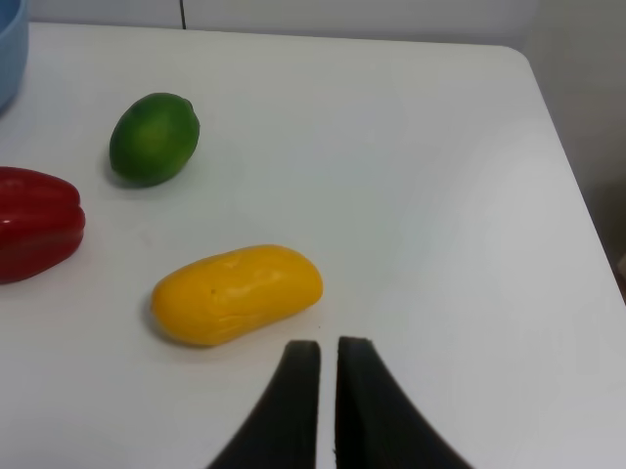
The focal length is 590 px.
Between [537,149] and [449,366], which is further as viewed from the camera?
[537,149]

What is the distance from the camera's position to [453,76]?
593 millimetres

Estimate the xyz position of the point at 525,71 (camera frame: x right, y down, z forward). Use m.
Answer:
(0.216, -0.167, 0.597)

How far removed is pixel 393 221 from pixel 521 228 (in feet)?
0.326

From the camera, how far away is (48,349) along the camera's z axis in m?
0.389

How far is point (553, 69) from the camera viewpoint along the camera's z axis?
70.5 cm

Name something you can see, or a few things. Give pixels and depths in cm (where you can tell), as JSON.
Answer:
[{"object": "mango", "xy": [237, 294], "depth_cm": 37.0}, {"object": "pepper", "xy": [34, 220], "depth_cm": 38.9}, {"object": "bowl", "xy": [11, 50]}]

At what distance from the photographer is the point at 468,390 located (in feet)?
1.230

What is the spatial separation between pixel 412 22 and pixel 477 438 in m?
0.459

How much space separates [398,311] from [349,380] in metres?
0.321

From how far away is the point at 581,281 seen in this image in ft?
1.411

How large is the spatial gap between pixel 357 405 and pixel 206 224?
1.260 ft

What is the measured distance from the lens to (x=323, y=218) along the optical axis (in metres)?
0.469

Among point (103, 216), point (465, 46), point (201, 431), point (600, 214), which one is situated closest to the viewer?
point (201, 431)

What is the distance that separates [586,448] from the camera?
1.152ft

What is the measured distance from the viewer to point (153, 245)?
44.7cm

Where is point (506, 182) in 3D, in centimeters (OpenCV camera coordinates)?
(16.4, -4.7, 49.7)

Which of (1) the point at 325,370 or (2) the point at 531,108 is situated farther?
(2) the point at 531,108
